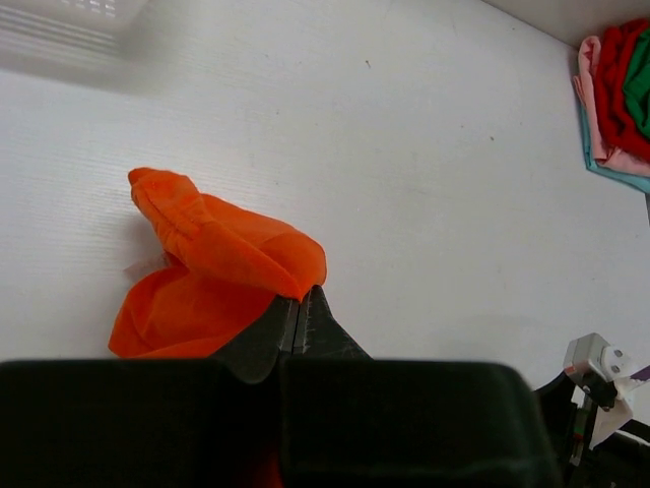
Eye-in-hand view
Estimate the extra distance from the camera to the spot at [515, 305] compared with the spot at [571, 433]. I need it in mm.
189 mm
What's nearer the camera in this picture, the spot at [351, 135] or the spot at [117, 299]?
the spot at [117, 299]
What depth does the camera see the spot at [591, 419] at? I need it in mm.
318 mm
Figure out whether the spot at [171, 58] or the spot at [108, 275] is nearer the camera.
the spot at [108, 275]
how far is it the spot at [351, 135] to the spot at [515, 305]
I need it in mm.
298 mm
Please give distance of the spot at [117, 299] from the spot at [171, 58]. I need it in mm.
218 mm
